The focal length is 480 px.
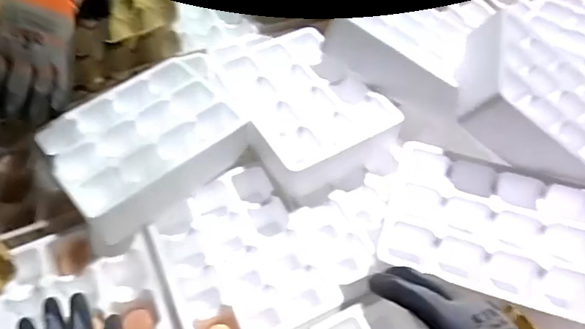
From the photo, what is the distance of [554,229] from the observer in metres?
0.573

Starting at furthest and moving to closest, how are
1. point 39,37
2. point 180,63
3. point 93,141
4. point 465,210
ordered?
point 180,63 > point 93,141 > point 465,210 > point 39,37

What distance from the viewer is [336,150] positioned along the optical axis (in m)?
0.657

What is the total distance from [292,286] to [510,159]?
0.331 metres

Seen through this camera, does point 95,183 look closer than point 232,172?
Yes

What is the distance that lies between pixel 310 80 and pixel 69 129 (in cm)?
34.5

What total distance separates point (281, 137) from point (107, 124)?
9.86 inches

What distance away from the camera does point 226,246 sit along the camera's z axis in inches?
26.30

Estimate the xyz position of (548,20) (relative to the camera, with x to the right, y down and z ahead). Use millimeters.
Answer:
(436, -246, 827)

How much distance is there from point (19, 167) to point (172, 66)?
0.272 meters

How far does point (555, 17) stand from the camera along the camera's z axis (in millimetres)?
831

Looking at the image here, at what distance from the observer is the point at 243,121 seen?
2.170 feet

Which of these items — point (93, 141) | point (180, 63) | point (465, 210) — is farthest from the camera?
point (180, 63)

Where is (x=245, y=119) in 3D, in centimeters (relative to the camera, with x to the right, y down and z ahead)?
(-6.4, -6.1, 66.1)

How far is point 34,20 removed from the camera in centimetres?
52.6

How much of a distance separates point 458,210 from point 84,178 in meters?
0.465

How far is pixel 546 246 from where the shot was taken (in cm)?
57.3

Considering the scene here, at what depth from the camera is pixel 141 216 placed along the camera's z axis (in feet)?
2.043

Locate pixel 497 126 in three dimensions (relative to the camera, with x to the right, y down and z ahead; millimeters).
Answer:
(252, -47, 595)

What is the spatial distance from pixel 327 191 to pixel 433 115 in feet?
0.700

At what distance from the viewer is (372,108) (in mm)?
693

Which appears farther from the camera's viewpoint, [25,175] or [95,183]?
[25,175]

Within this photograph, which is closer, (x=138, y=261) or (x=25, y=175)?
(x=138, y=261)
